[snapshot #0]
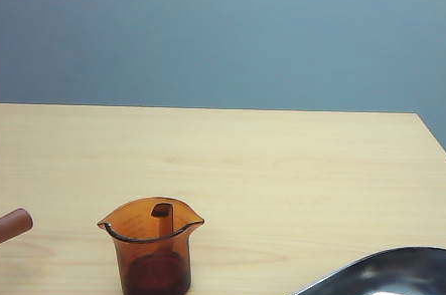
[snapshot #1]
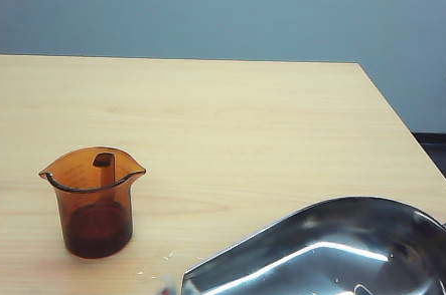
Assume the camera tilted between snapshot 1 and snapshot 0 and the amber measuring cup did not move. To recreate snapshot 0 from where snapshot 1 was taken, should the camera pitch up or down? up
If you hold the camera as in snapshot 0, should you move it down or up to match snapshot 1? down
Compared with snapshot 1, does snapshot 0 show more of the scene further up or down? up
